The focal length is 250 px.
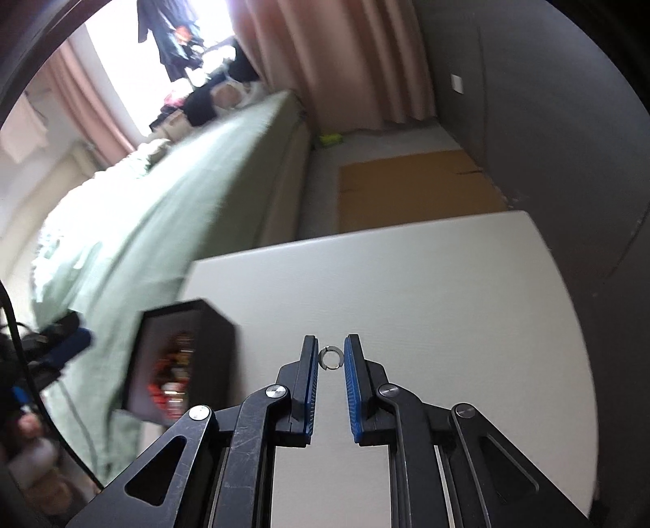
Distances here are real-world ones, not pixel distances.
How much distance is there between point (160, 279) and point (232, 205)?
0.220 metres

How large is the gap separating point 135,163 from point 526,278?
169.2cm

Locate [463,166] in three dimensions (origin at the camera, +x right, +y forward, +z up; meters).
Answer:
(0.612, 0.938, 0.512)

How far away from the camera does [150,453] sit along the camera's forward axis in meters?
0.043

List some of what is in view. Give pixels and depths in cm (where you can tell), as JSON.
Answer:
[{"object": "small silver ring", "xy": [330, 358]}, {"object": "box", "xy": [219, 337], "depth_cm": 20.0}, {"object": "table", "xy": [406, 284], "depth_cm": 21.5}]

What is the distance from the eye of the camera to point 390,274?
226 millimetres

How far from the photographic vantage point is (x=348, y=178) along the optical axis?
111.2 cm

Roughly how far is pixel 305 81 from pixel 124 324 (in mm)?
1448

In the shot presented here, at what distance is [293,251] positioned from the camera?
11.09 inches

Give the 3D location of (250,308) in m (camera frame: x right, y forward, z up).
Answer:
(-0.082, 0.255, -0.030)

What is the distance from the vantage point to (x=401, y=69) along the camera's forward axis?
96.8cm

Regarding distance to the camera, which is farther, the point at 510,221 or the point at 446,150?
the point at 446,150

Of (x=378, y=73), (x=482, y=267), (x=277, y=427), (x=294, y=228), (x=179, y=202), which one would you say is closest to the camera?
(x=277, y=427)

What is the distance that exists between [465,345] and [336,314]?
0.112m

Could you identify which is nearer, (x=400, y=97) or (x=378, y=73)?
(x=378, y=73)

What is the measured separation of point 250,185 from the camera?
0.570 m

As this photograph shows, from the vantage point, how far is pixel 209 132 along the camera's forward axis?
1.022m

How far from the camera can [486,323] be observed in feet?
0.558
